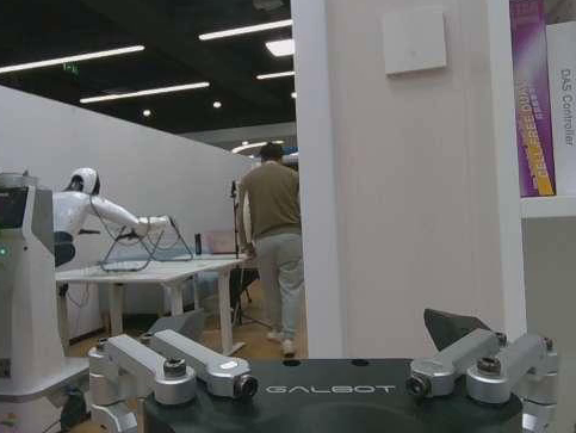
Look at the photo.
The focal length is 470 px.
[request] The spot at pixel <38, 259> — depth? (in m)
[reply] around 2.308 m
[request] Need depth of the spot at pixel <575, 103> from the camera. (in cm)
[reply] around 45.5 cm
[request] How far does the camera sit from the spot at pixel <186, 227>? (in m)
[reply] around 5.528 m
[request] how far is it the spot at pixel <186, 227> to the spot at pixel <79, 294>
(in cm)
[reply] around 174.4 cm
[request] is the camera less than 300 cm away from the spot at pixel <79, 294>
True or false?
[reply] false
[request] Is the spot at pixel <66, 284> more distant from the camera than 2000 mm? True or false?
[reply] true
